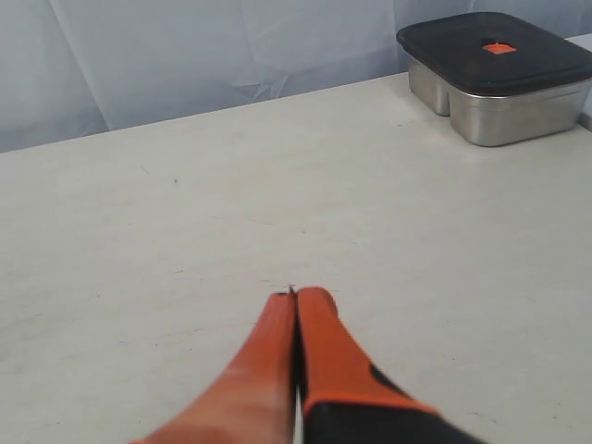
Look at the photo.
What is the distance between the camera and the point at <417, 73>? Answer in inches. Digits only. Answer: 23.0
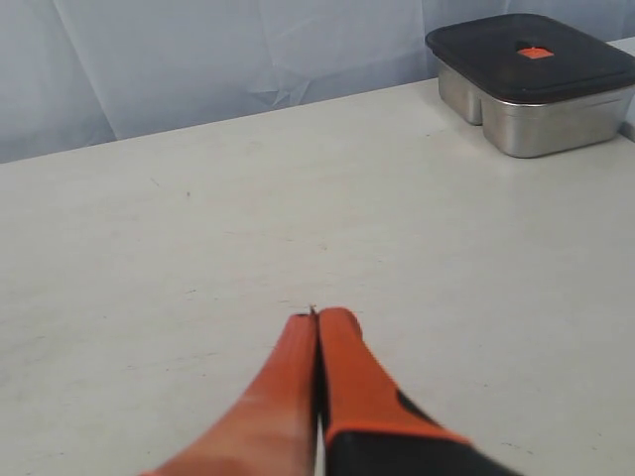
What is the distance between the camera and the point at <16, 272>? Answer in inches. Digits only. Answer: 18.2
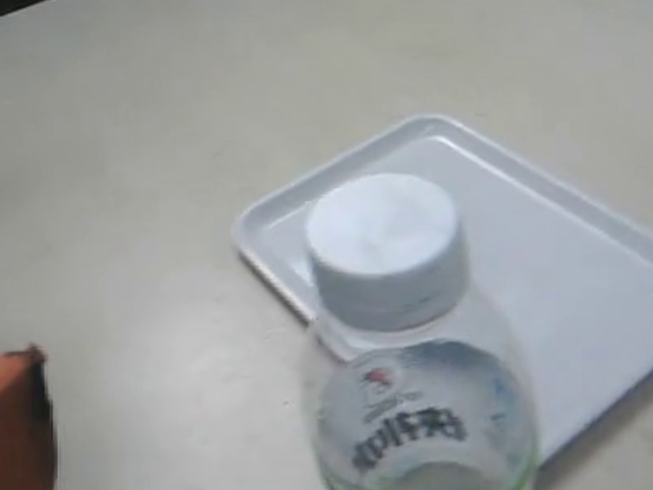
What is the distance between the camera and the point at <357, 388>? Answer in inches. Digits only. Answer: 8.8
